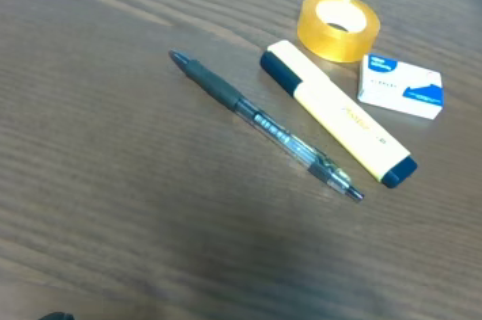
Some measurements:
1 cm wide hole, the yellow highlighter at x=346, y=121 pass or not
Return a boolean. false
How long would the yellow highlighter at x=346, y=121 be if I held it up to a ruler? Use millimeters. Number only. 114
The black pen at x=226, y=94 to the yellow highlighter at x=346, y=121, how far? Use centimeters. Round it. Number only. 7
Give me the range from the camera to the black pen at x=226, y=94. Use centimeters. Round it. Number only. 25
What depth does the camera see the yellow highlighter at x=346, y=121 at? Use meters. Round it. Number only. 0.26
